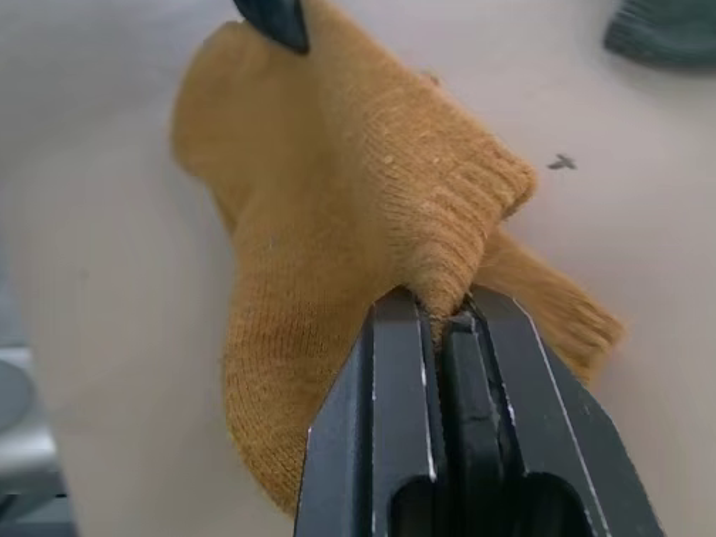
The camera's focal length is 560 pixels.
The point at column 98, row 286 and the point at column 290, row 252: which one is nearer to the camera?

point at column 290, row 252

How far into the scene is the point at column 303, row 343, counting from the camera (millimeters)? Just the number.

110

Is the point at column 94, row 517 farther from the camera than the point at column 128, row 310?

No

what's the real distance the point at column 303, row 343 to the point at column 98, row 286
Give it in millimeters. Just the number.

119

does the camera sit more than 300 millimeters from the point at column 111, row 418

No

